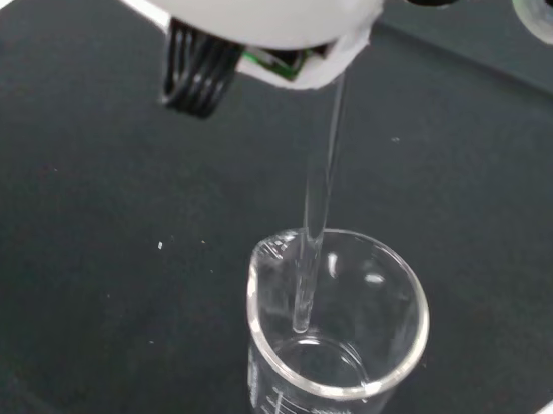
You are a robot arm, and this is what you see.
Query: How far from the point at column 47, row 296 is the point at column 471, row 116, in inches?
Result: roughly 11.5 inches
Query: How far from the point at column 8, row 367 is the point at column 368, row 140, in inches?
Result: roughly 9.8 inches
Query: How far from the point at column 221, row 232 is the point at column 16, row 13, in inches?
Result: roughly 9.7 inches
